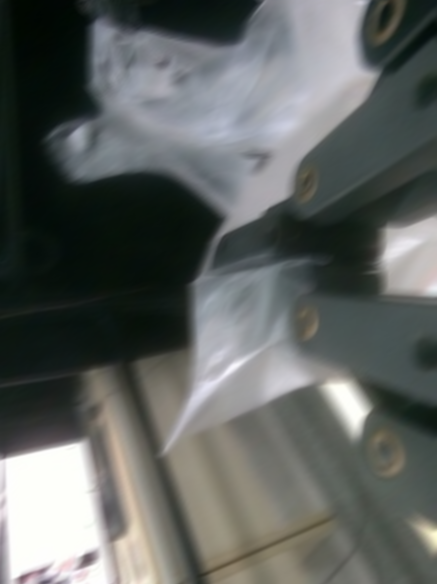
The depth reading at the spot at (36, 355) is 1.4 m.
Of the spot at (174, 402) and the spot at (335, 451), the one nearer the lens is the spot at (335, 451).
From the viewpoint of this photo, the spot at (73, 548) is 1.5 m away.
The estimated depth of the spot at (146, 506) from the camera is 1.3 m.
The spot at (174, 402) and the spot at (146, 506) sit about 0.5 m from each other.
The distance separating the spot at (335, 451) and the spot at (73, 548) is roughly 1.1 m.
